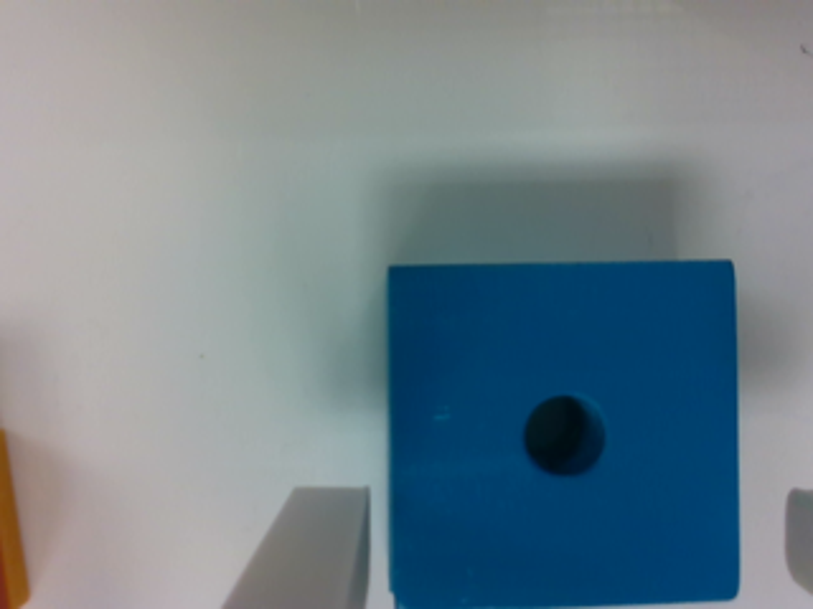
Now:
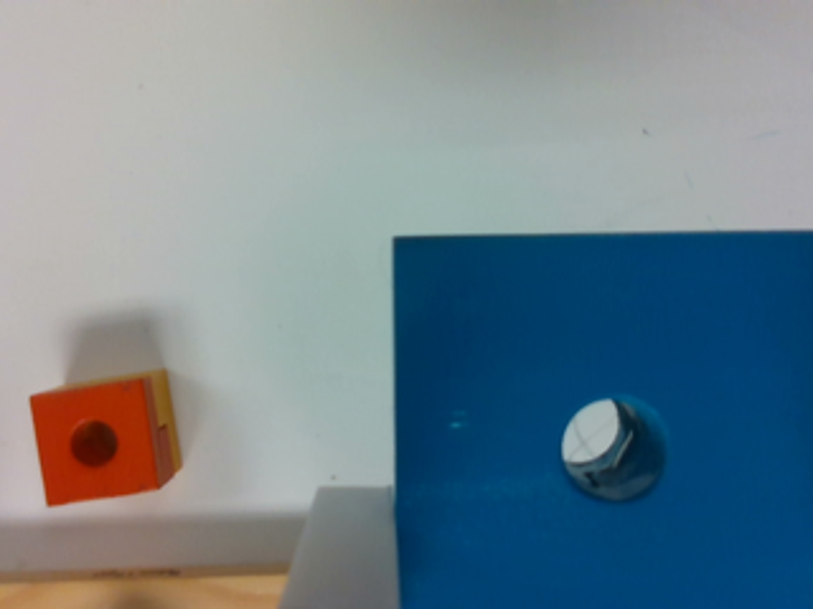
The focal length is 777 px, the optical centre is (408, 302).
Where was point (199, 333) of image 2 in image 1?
[62, 367]
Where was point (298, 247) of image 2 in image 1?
[236, 222]
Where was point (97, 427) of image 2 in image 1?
out of view
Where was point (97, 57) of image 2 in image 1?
out of view
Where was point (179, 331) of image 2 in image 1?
[26, 363]
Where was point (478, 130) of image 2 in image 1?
[539, 34]
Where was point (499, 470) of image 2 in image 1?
moved
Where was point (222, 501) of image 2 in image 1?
out of view
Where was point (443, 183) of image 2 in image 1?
[480, 121]
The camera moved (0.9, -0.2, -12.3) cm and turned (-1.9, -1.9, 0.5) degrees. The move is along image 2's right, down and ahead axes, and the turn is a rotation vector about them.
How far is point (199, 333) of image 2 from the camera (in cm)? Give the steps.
Match in image 1: (62, 367)
Lens distortion: small
Without the rotation = (62, 367) rotated by (1.9, 1.9, -0.5) degrees = (94, 343)
Disparity in x = 94 - 199 = -105 px
Pixels from centre = 94 - 408 = -314 px
Depth = (focal length · move right - pixels from centre · move ahead) / disparity = (777 · 0.9 - (-314) · (-12.3)) / (-105) = (699.3 - 3862.2) / (-105) = -3162.9 / (-105) = 30.1 cm
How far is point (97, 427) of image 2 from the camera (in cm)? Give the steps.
Match in image 1: out of view, so can't triangulate
Depth by eye ≈ 28.6 cm
